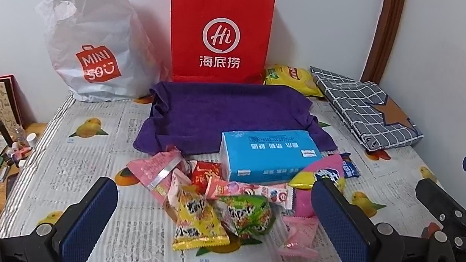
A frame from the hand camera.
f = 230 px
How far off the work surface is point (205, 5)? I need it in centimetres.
22.1 centimetres.
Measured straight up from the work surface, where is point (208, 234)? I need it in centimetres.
3.1 centimetres.
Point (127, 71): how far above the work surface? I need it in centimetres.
8.1 centimetres.
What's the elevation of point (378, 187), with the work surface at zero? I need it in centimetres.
0.0 centimetres.
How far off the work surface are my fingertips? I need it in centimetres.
18.6 centimetres.
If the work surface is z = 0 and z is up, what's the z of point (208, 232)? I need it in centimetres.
3.4 centimetres.
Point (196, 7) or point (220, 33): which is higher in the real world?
Point (196, 7).
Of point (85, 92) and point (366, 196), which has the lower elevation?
Point (366, 196).
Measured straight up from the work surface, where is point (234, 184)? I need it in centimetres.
3.8 centimetres.
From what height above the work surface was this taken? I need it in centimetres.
28.7 centimetres.
